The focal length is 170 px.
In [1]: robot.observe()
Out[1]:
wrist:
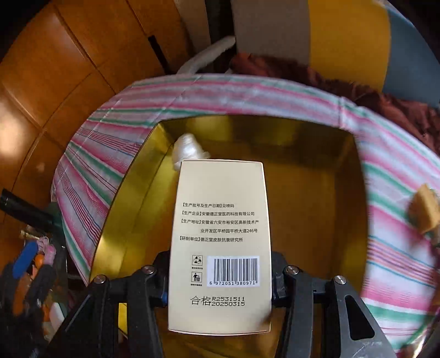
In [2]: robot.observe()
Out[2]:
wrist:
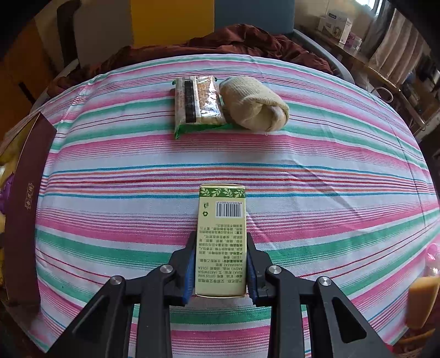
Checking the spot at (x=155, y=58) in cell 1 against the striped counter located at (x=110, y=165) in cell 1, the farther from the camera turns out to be the spot at (x=155, y=58) in cell 1.
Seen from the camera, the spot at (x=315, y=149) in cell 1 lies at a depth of 192 mm.
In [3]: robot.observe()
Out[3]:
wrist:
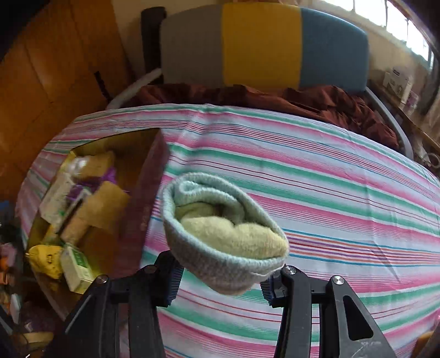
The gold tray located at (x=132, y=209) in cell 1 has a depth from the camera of 210 mm.
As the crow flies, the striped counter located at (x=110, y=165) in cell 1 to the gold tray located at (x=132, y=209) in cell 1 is 169 mm.
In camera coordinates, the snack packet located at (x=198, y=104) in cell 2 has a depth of 159 mm.
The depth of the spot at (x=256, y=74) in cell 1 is 331 mm.
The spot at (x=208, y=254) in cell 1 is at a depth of 85 mm.
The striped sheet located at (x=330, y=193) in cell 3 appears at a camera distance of 216 mm.
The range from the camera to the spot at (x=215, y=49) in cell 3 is 612 mm.
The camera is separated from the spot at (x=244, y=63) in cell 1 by 336 mm.
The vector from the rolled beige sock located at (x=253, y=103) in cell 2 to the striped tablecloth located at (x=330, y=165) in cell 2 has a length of 109 mm.
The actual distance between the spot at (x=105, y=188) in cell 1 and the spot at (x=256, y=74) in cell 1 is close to 424 mm.
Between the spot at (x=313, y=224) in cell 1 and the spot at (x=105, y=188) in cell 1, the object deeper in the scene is the spot at (x=105, y=188) in cell 1.
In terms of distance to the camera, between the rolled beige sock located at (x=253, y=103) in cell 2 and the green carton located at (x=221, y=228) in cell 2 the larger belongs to the rolled beige sock.
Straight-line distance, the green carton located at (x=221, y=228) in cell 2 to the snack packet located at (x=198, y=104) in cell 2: 129 mm.
